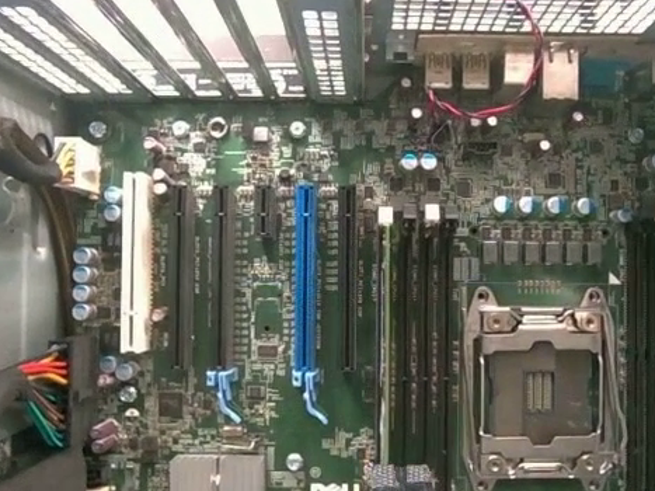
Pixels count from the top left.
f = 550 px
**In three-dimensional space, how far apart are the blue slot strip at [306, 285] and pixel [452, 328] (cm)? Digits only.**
7.6

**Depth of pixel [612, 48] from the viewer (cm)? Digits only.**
25.2

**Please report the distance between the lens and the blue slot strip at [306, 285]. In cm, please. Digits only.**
27.2

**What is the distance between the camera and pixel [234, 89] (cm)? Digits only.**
27.3

